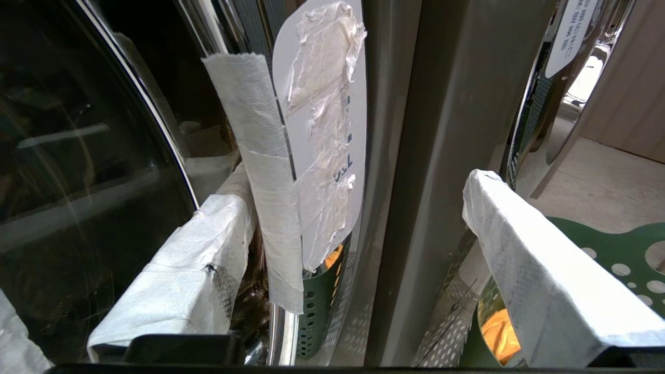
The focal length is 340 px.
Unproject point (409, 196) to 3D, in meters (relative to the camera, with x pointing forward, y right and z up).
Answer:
(0.252, 0.057, -0.004)

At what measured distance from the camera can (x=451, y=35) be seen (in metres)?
0.18

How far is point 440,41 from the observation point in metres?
0.19

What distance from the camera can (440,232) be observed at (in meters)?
0.28

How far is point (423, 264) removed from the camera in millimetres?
300

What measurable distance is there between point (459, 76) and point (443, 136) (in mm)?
41

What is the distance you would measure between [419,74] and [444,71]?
15 millimetres

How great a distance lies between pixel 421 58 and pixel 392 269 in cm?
17.7

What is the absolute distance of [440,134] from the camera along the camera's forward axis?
22.0 centimetres

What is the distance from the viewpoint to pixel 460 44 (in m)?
0.18

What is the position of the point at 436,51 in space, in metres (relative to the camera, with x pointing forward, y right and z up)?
(0.191, 0.059, 0.080)

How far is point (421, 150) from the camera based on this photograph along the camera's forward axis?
23.0 cm

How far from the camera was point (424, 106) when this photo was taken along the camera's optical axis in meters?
0.21

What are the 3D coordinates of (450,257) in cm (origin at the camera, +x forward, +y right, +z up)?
(31.9, 11.2, -6.3)

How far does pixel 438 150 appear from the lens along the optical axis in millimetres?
227
